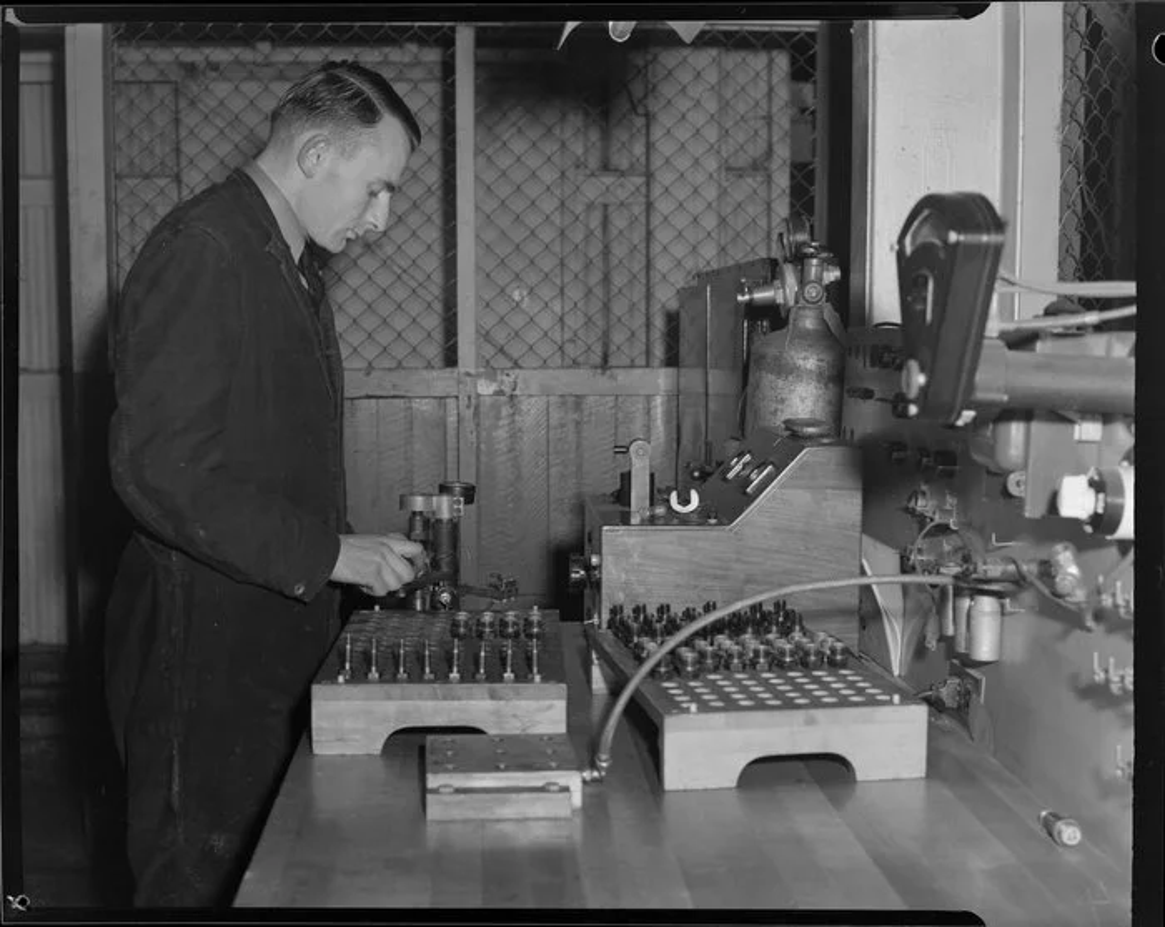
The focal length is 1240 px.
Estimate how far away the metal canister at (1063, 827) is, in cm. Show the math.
Opposite edges: (1039, 820), (1082, 838)
True size ≈ 4.1 cm
Apparent size = √((1082 - 1039)² + (838 - 820)²) = 47 px
Distance from the camera = focal length × true size / apparent size = 1240 × 4.1 / 47 = 108.2 cm
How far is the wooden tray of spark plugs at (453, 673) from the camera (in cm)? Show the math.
Opposite edges: (310, 689), (567, 687)
True size ≈ 25.9 cm
Apparent size = √((567 - 310)² + (689 - 687)²) = 257 px
Distance from the camera = focal length × true size / apparent size = 1240 × 25.9 / 257 = 125.0 cm
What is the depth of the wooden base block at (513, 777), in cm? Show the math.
Opposite edges: (424, 779), (583, 780)
True size ≈ 13.9 cm
Apparent size = √((583 - 424)² + (780 - 779)²) = 159 px
Distance from the camera = focal length × true size / apparent size = 1240 × 13.9 / 159 = 108.4 cm
